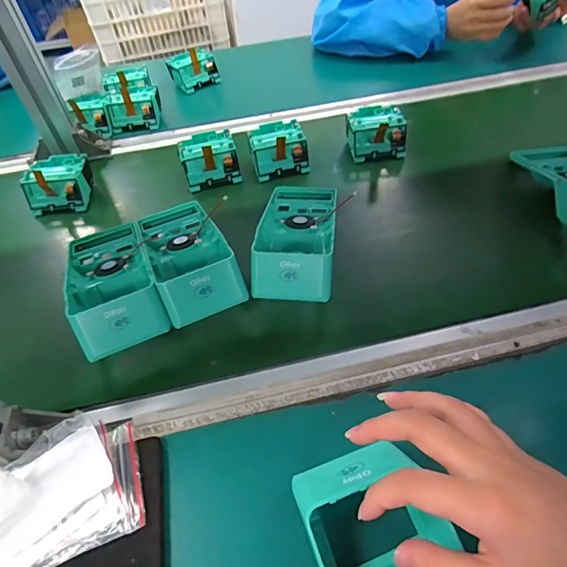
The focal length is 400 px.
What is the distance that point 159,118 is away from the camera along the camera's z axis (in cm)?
65.2

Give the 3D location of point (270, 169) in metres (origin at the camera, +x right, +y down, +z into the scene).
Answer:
(-0.017, -0.155, 0.547)

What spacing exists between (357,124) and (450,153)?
1.393 ft

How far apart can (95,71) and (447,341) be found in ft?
2.13

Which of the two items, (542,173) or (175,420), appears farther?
(542,173)

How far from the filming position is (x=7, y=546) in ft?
0.89

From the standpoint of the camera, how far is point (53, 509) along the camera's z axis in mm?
283

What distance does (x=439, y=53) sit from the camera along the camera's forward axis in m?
0.76

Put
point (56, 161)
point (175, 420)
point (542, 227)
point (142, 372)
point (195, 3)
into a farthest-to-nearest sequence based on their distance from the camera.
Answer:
point (195, 3) > point (56, 161) > point (542, 227) > point (142, 372) > point (175, 420)

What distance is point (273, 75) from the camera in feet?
2.87

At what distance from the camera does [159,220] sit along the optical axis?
1.655 ft

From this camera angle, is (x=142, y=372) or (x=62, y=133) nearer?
(x=142, y=372)

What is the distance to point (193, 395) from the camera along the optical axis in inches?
13.97

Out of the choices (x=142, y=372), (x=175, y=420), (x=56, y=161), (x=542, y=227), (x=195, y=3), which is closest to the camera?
(x=175, y=420)

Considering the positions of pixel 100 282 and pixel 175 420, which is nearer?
pixel 175 420

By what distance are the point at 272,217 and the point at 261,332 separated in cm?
14.8

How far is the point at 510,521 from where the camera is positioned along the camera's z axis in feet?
0.58

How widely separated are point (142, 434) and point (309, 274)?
203 mm

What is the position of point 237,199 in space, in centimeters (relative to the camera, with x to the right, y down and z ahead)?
(-6.2, -11.3, 54.3)

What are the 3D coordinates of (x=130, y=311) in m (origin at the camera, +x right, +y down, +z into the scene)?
(-0.139, 0.025, 0.366)

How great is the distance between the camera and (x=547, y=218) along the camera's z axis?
0.47 m

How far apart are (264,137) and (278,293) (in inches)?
10.26

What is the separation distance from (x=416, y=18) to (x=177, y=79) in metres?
0.42
